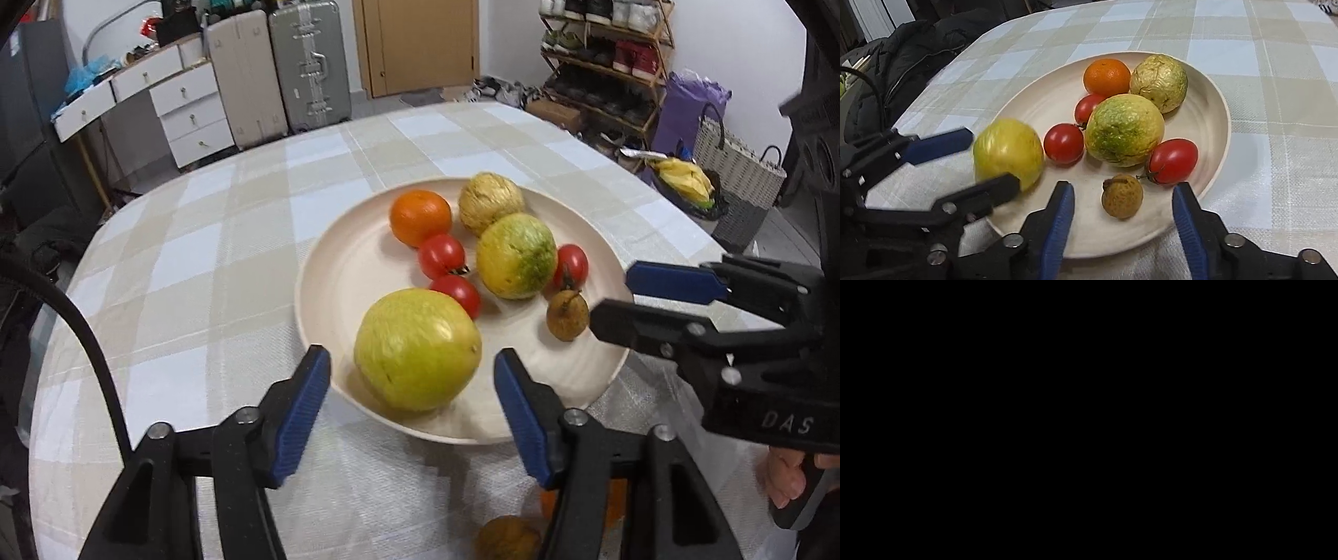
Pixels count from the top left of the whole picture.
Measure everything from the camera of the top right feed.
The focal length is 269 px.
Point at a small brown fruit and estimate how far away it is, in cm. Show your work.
Pixel: (1122, 197)
Endpoints: (1101, 197), (1143, 197)
Size in the image = 1143 - 1101 = 42 px
Actual size: about 2.4 cm
Distance from the camera = focal length * actual size / size in the image = 269 * 2.4 / 42 = 15.4 cm
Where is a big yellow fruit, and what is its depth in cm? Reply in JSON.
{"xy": [1008, 152], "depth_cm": 15.5}
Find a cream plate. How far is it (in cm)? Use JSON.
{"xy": [1215, 102], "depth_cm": 19.0}
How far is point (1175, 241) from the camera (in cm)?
14.0
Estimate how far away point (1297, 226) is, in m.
0.124
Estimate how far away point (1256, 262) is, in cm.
6.5
